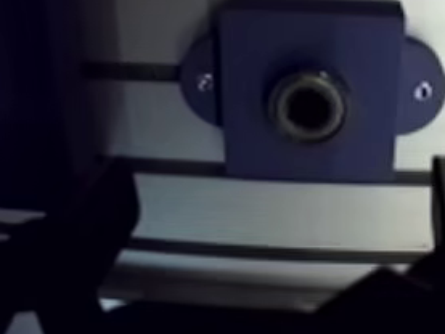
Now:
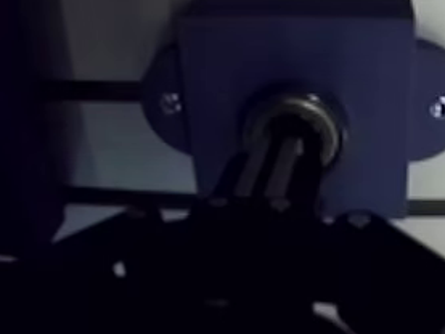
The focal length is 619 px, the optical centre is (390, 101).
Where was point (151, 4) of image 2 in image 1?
[193, 1]
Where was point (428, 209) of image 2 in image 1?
[410, 178]
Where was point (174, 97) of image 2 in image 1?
[208, 77]
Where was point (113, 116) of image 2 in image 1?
[151, 94]
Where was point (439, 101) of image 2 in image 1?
[421, 86]
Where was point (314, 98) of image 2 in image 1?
[326, 76]
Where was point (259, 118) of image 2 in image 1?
[282, 90]
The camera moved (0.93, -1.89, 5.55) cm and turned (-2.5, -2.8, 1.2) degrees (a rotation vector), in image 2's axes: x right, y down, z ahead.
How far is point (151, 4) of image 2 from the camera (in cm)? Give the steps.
Match in image 1: (193, 1)
Lens distortion: too large to triangulate
Depth by eye ≈ 20.4 cm
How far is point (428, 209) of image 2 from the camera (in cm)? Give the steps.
Match in image 1: (410, 178)
Lens distortion: small
With the camera's turn undone = (410, 178) rotated by (2.5, 2.8, -1.2) degrees = (442, 150)
Parallax in y = 150 - 209 = -59 px
Pixels from centre = 150 - 101 = 49 px
Depth = (focal length * move down - pixels from centre * move ahead) / parallax = (619 * (-1.89) - 49 * 5.55) / (-59) = (-1169.91 - 271.95) / (-59) = -1441.86 / (-59) = 24.4 cm
